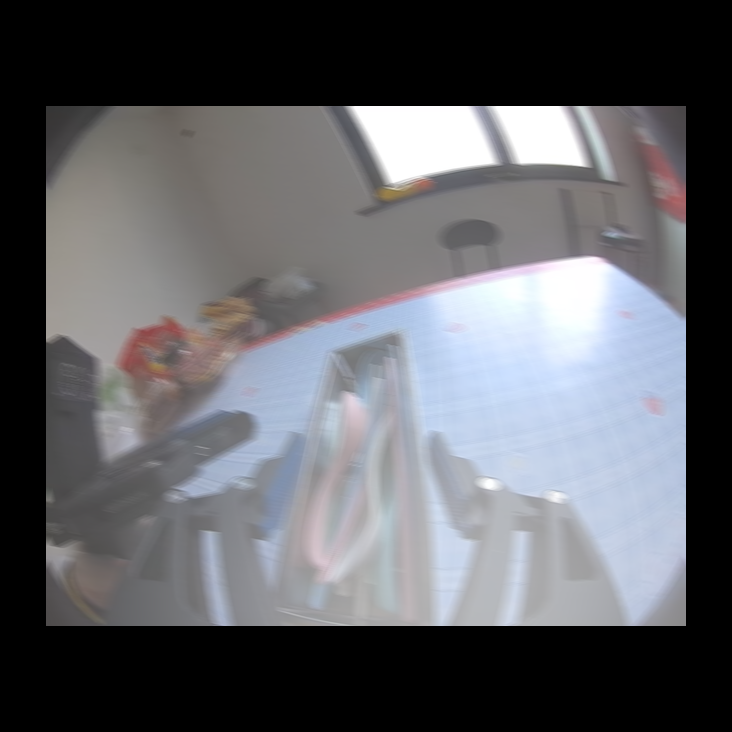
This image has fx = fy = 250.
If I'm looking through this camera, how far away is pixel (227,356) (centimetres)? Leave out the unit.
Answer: 51.7
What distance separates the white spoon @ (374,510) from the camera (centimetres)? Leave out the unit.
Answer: 13.4
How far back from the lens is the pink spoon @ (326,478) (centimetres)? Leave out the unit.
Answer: 17.1
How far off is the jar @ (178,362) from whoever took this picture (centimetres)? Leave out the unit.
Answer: 49.7
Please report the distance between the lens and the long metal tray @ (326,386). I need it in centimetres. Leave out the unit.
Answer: 25.1
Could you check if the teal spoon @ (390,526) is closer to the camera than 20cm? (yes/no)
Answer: yes
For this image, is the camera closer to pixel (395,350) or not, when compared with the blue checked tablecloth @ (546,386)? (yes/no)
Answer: no
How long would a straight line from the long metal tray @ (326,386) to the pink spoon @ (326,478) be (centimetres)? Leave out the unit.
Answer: 10.3
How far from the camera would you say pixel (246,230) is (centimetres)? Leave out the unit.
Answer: 107.3
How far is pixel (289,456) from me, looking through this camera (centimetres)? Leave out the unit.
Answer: 10.1
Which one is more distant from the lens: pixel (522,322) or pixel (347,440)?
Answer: pixel (522,322)
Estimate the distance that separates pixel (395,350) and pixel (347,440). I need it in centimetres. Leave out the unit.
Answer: 11.2
